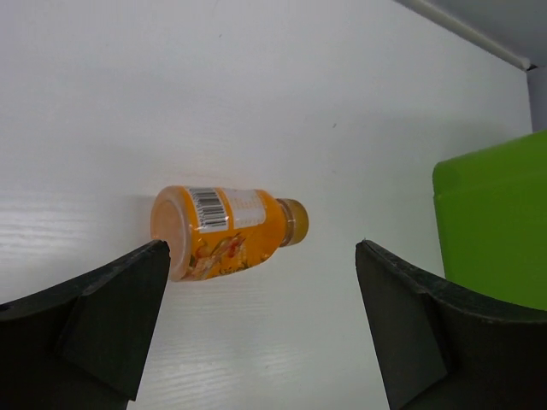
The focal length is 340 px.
Measured across, the small squat orange plastic bottle seen at [220, 231] comes to 59 millimetres.
The object referred to as the small squat orange plastic bottle seen at [220, 231] is roughly 119 millimetres long.
As far as I can tell, the small squat orange plastic bottle seen at [220, 231] is 204 millimetres from the camera.
